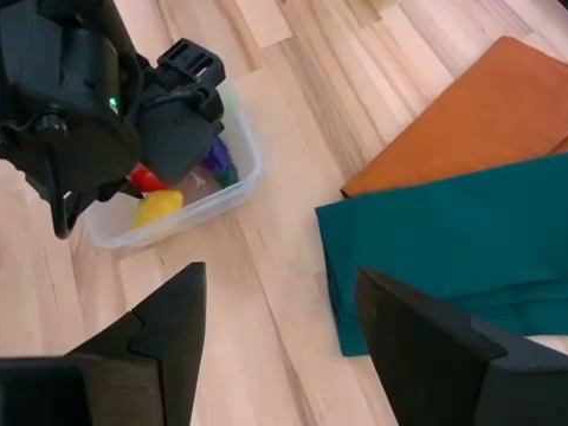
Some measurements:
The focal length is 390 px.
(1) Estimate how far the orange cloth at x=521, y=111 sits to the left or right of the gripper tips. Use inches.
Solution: Right by 9.7 inches
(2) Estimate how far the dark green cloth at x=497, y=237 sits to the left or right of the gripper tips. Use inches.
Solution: Right by 7.9 inches
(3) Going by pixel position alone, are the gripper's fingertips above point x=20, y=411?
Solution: Yes
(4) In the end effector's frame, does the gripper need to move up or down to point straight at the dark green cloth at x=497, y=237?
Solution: Down
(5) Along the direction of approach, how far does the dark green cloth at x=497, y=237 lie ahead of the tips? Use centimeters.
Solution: 19.3 centimeters
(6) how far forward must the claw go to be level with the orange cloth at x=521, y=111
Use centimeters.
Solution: 26.8 centimeters
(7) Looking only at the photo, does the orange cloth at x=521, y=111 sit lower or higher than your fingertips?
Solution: Higher
